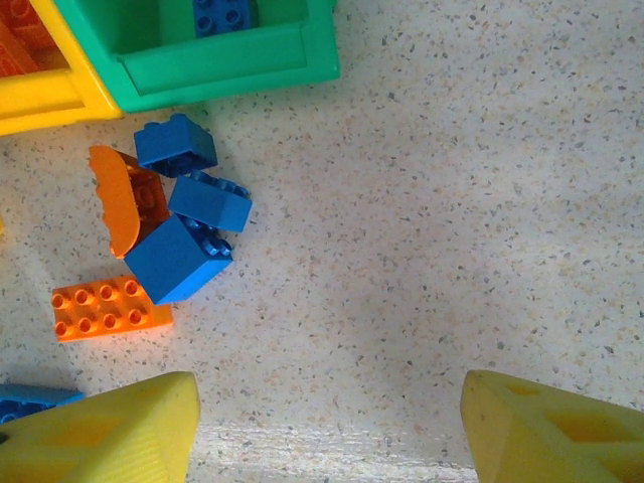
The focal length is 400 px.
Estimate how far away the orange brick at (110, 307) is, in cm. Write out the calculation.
Physical span ≈ 3.0 cm
Endpoints: (106, 280), (115, 333)
Span in pixels = √((115 - 106)² + (333 - 280)²) = 54 px
Depth = focal length × physical span / span in pixels = 400 × 3.0 / 54 = 22.2 cm
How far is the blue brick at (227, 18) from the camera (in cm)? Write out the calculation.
Physical span ≈ 3.3 cm
Endpoints: (194, 18), (257, 18)
Span in pixels = 257 - 194 = 63 px
Depth = focal length × physical span / span in pixels = 400 × 3.3 / 63 = 21.0 cm
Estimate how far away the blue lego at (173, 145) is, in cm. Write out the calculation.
Physical span ≈ 4.1 cm
Endpoints: (136, 156), (210, 135)
Span in pixels = √((210 - 136)² + (156 - 135)²) = 77 px
Depth = focal length × physical span / span in pixels = 400 × 4.1 / 77 = 21.3 cm
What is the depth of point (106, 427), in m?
0.069
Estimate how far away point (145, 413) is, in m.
0.070
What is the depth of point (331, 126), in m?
0.221
